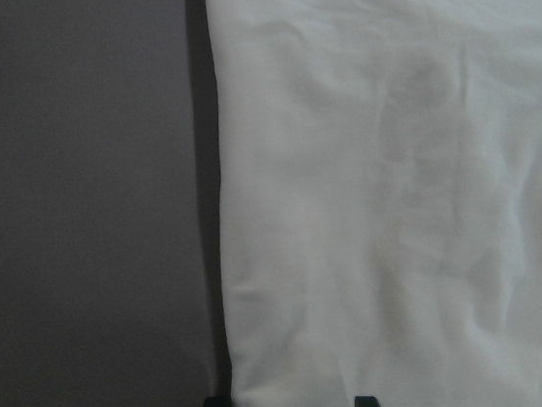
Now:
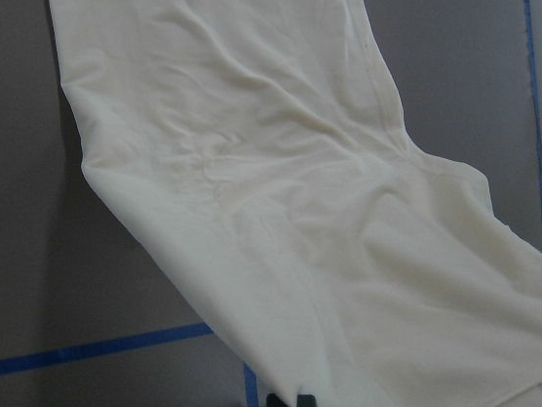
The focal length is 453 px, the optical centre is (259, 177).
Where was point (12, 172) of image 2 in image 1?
out of view
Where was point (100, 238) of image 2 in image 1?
out of view
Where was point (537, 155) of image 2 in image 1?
out of view
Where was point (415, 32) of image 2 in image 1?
out of view
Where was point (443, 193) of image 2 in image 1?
out of view
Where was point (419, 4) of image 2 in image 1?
out of view
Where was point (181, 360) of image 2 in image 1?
out of view
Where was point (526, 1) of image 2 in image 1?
out of view
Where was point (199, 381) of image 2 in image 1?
out of view
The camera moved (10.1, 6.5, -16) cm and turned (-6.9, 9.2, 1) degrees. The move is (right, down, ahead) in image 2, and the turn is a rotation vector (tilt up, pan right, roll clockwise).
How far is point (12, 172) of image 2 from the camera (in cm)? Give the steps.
Match in image 1: out of view, so can't triangulate
Estimated depth ~ 30.3 cm
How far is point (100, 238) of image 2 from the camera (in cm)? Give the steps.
Match in image 1: out of view, so can't triangulate
Estimated depth ~ 32.5 cm
